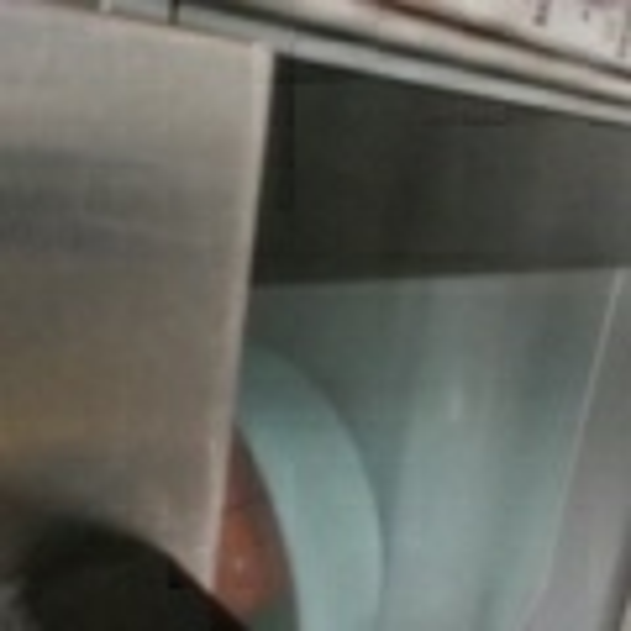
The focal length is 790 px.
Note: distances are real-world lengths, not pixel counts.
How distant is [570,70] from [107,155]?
7.9 cm

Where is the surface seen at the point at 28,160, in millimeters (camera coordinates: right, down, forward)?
(-27, -16, 71)

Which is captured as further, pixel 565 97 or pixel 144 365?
pixel 565 97

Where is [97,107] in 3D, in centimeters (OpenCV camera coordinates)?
(-2.2, -2.1, 7.3)

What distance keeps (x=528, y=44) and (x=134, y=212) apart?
6.6 centimetres

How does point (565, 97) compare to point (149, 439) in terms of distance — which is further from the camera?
point (565, 97)

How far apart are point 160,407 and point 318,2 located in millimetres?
47

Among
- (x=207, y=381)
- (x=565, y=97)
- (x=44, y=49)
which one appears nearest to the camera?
(x=44, y=49)

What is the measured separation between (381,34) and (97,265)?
4.3 centimetres

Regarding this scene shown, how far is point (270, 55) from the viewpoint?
83 mm

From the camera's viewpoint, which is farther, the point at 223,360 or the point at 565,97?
the point at 565,97

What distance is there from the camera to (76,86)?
0.07 metres

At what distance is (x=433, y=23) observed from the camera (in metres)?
0.10

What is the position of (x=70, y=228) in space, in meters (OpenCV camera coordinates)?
(-0.025, -0.010, 0.075)

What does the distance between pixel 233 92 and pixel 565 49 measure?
0.199 ft

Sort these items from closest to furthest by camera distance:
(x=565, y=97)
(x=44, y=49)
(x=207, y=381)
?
1. (x=44, y=49)
2. (x=207, y=381)
3. (x=565, y=97)

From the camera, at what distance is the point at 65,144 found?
0.237 feet

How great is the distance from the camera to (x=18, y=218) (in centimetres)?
7.2

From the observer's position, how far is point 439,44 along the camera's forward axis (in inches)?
4.00

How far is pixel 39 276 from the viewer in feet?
0.24

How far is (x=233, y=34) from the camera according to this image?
0.08 metres

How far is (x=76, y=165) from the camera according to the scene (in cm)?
7.3

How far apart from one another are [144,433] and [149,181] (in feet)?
0.09
